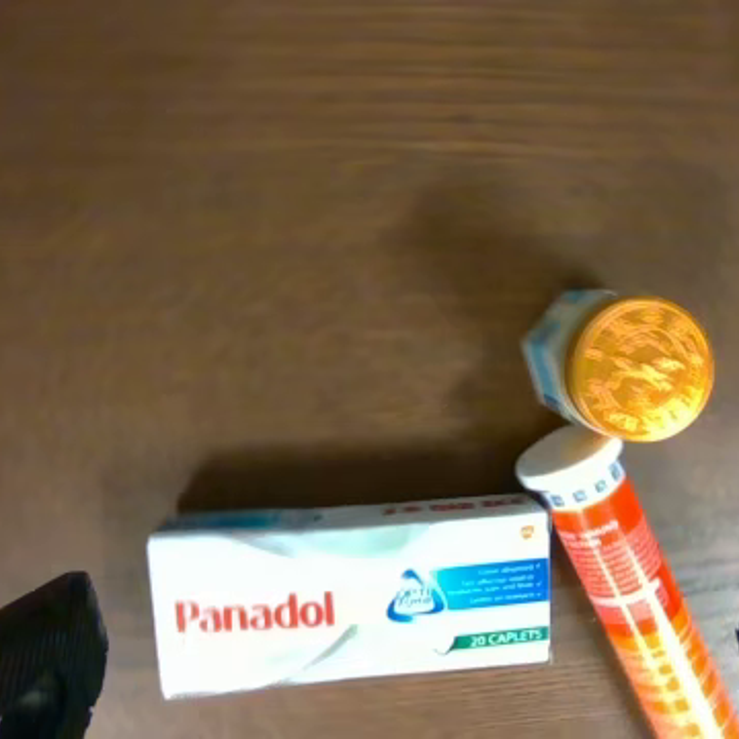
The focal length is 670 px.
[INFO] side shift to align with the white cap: Right: 4.6 cm
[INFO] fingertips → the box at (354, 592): 11.5 cm
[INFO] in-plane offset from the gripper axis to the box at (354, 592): Left: 2.2 cm and down: 7.7 cm
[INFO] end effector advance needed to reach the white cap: 10.5 cm
